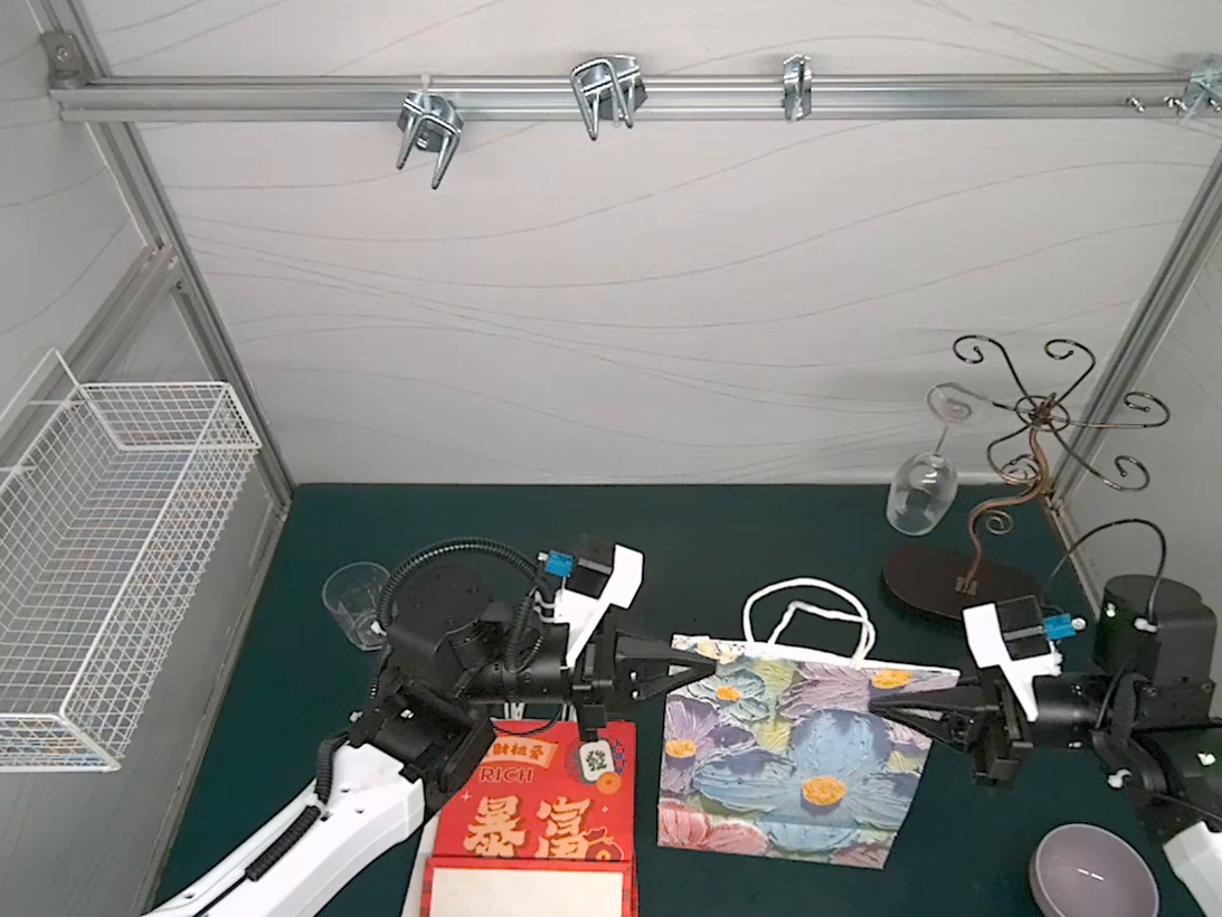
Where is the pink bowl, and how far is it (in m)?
(1089, 884), 0.846 m
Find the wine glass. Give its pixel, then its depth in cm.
(921, 490), 96.6 cm
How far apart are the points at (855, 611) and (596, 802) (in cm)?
46.0
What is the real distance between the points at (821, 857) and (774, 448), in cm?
63.0
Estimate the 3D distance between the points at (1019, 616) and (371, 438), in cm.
94.5
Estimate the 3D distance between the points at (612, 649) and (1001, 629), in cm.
26.1
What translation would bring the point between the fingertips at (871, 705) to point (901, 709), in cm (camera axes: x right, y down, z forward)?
1.9, 0.1, -1.2
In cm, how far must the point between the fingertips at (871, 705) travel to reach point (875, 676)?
4.0
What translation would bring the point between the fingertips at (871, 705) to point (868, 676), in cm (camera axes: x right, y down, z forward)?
-1.1, -2.6, -3.0
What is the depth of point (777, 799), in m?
0.694
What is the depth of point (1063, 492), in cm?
125.6
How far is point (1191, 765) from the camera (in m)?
0.500
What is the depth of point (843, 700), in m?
0.618
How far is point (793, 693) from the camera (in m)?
0.622
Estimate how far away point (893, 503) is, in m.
0.953
